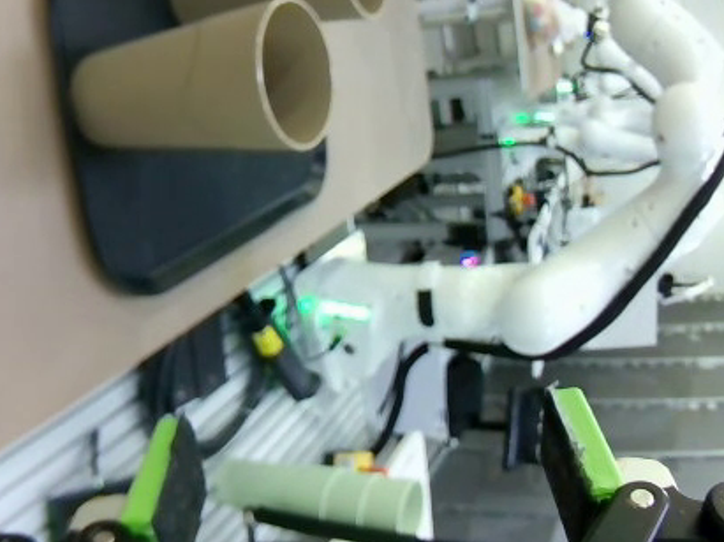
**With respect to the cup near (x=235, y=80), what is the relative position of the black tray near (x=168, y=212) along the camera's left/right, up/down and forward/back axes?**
Left: 7.4 centimetres, then down: 7.5 centimetres, then forward: 16.4 centimetres.

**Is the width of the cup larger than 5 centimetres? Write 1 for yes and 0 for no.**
1

